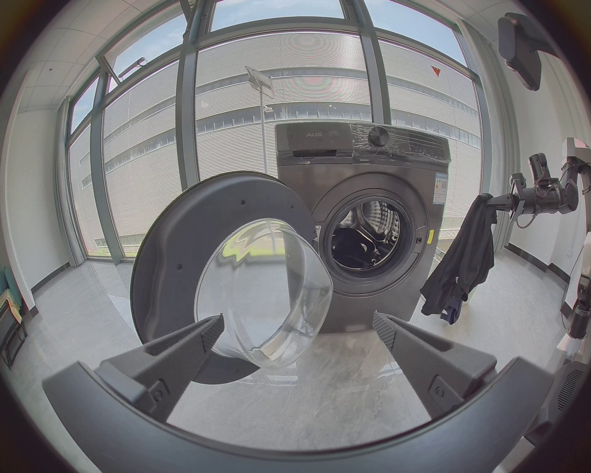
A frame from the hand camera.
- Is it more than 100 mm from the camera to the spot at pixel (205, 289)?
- yes
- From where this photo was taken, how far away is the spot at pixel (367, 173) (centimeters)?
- 42.9 cm
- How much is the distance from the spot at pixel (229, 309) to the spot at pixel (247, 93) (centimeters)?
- 143.5 cm
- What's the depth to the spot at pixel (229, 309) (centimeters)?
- 21.1 cm
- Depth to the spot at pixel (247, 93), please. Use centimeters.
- 93.8 cm
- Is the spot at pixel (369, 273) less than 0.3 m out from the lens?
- no
